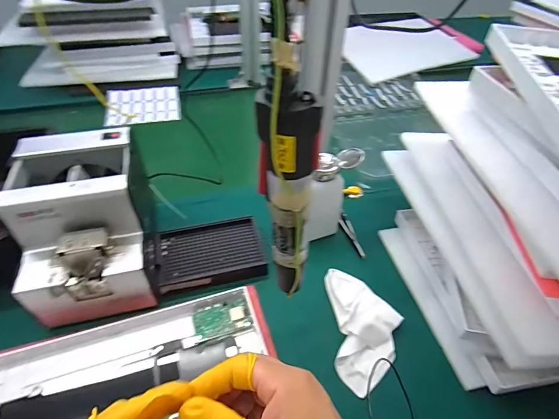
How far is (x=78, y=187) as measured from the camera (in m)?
0.364

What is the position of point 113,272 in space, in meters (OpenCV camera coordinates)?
(-0.174, 0.066, 0.369)

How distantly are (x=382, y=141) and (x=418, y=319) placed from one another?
1.231 feet

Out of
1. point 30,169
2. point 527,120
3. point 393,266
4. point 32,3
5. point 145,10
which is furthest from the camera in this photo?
point 145,10

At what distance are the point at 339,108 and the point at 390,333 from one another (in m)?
0.521

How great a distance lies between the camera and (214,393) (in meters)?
0.232

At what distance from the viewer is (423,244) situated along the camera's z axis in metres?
0.480

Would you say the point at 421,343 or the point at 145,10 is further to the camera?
the point at 145,10

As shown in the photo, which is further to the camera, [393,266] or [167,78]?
[167,78]

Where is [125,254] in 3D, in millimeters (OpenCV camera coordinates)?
(-169, 49, 386)

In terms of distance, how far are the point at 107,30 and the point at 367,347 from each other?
822mm

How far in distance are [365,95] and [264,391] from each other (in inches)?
29.45

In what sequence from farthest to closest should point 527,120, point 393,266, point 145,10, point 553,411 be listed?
point 145,10
point 393,266
point 553,411
point 527,120

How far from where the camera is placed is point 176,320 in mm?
404

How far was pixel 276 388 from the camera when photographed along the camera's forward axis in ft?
0.715

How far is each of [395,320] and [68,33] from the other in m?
0.841

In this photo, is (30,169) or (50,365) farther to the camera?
(30,169)

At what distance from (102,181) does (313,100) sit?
0.261 metres

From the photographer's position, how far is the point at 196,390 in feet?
0.756

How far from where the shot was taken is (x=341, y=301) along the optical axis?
1.389ft

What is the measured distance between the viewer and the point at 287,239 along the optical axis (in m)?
0.302

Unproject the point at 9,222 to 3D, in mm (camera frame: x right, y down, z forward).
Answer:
(-268, 13, 352)

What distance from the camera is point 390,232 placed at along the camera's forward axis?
1.683ft
